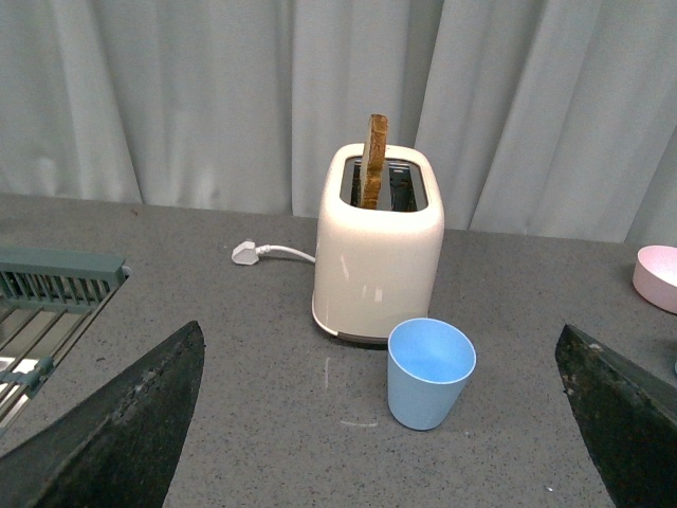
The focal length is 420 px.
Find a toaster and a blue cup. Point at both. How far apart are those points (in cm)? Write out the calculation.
Toaster: pixel (377, 256), depth ≈ 41.2 cm
Blue cup: pixel (431, 355), depth ≈ 42.3 cm
Offset across the image ≈ 11.3 cm
Depth offset = 42.3 - 41.2 = 1.1 cm
Straight-line distance = √(offset across the image² + depth offset²) = √(11.3² + 1.1²) = 11.4 cm
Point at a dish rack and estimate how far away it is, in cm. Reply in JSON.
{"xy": [55, 291], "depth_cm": 60.9}
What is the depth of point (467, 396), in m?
0.440
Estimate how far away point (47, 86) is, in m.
0.660
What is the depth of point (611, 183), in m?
0.658
